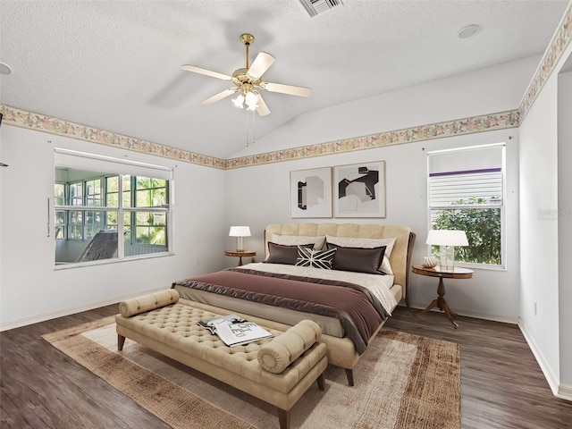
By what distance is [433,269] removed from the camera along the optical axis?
11.0 ft

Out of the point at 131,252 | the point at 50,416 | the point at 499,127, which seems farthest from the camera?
the point at 131,252

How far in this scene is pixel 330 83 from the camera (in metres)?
3.81

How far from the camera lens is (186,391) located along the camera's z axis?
204 cm

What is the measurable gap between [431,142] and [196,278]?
141 inches

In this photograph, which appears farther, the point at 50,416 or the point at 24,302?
the point at 24,302

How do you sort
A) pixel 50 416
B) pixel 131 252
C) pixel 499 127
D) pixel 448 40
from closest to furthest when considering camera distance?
1. pixel 50 416
2. pixel 448 40
3. pixel 499 127
4. pixel 131 252

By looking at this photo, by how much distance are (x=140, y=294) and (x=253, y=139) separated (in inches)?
135

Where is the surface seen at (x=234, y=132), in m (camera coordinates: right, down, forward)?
(-0.96, -1.52, 5.08)

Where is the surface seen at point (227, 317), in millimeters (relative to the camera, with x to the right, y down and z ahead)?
(-515, 908, 2402)

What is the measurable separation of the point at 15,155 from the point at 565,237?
542 cm

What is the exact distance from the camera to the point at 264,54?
2158 millimetres

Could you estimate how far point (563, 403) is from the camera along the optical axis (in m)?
1.88

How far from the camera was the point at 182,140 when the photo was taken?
484 cm

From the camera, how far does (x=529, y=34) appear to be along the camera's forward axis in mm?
2762

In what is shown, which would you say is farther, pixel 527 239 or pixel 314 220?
pixel 314 220

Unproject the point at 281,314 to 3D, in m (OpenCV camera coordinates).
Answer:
(-0.04, 0.87, 2.38)

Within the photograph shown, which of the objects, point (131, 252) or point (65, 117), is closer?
point (65, 117)

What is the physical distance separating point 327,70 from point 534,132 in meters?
2.28

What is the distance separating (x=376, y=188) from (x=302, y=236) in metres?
1.40

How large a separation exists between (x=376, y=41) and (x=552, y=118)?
172 centimetres

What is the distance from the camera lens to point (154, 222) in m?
4.91

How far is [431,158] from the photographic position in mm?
3873
